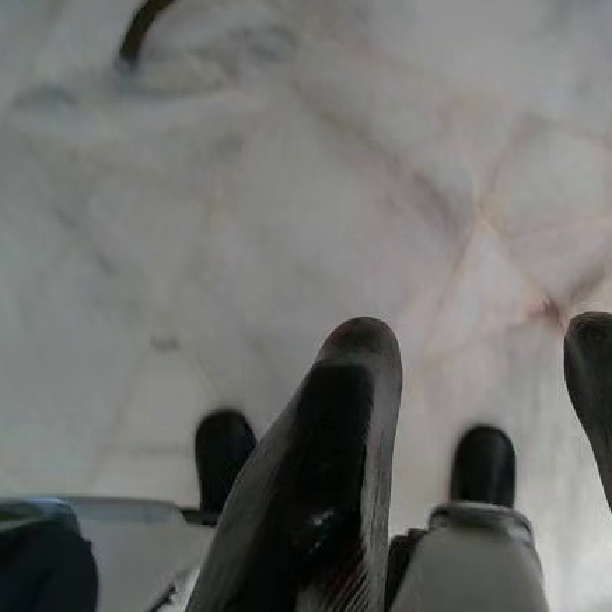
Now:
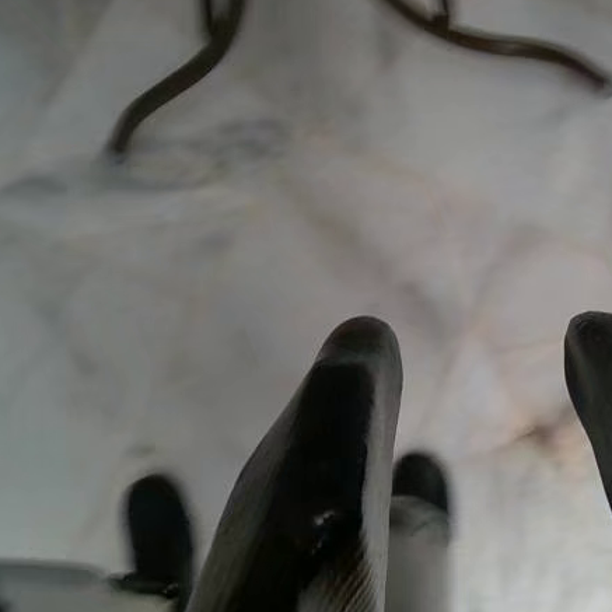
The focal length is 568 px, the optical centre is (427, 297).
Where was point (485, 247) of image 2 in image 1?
[493, 139]
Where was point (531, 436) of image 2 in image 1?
[544, 313]
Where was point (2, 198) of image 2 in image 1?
[12, 110]
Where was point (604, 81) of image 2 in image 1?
out of view
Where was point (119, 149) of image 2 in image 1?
[130, 57]
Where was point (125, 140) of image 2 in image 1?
[135, 49]
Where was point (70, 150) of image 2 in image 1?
[78, 61]
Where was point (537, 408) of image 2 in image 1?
[549, 286]
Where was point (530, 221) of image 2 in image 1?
[536, 114]
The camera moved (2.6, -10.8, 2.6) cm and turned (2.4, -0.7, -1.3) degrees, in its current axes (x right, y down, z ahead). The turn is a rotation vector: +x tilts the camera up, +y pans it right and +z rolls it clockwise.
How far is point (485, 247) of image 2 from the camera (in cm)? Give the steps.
Same point in image 1: (493, 139)
Lens distortion: small
Without the rotation = (493, 139) rotated by (-2.4, 0.7, 1.3) degrees = (503, 166)
Shift in y = 166 − 247 = -81 px
Pixels from centre = 166 − 297 = -131 px
Depth = (focal length × move down − pixels from centre × move ahead) / shift = (568 × (-10.8) − (-131) × 2.6) / (-81) = (-6134.4 − (-340.6)) / (-81) = -5793.8 / (-81) = 71.5 cm
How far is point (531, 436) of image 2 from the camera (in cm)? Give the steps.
Same point in image 1: (544, 313)
Lens distortion: small
Without the rotation = (544, 313) rotated by (-2.4, 0.7, 1.3) degrees = (551, 340)
Shift in y = 340 − 436 = -96 px
Pixels from centre = 340 − 297 = 43 px
Depth = (focal length × move down − pixels from centre × move ahead) / shift = (568 × (-10.8) − 43 × 2.6) / (-96) = (-6134.4 − 111.8) / (-96) = -6246.2 / (-96) = 65.1 cm
